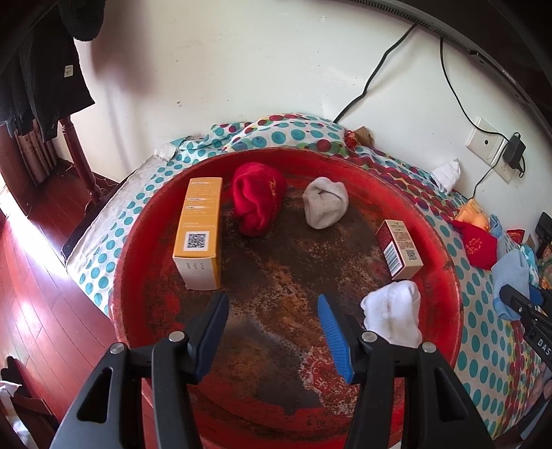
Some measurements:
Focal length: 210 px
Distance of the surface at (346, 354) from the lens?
Approximately 0.069 m.
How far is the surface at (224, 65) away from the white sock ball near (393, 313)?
Approximately 0.582 m.
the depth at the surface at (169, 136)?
Approximately 0.615 m.
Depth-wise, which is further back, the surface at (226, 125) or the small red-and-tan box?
The surface at (226, 125).
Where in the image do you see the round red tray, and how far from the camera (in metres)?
(445, 276), 0.177 m
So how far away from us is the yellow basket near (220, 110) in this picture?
The camera can't see the yellow basket from here.
